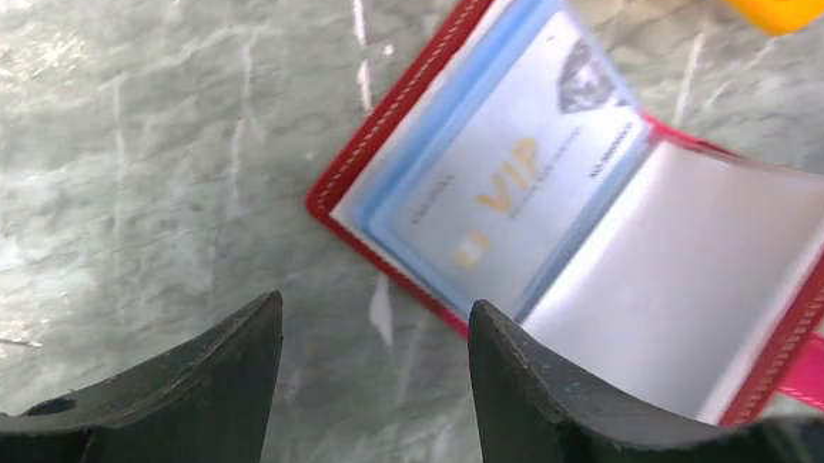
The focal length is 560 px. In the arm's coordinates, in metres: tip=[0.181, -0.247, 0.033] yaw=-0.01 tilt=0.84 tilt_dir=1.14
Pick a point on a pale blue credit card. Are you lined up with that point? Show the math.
Pale blue credit card: pixel (511, 183)
Spot straight below the gripper: (344, 293)
Gap right in the picture ≈ 0.050 m
Gap up in the picture ≈ 0.033 m
Picture right, in the arm's axes = (cos(yaw), sin(yaw)) = (cos(-0.01), sin(-0.01)) = (1.000, -0.010)
Picture up, in the arm's axes = (-sin(yaw), cos(yaw)) = (0.010, 1.000)
Move = gap right × picture right + gap up × picture up = 0.050 × (1.000, -0.010) + 0.033 × (0.010, 1.000) = (0.050, 0.033) m
Target = tip + move = (0.181, -0.247) + (0.050, 0.033) = (0.231, -0.214) m
Distance to move = √(0.050² + 0.033²) = 0.060 m
Lined up (within 0.02 m)? 0.060 ≥ 0.02, so no
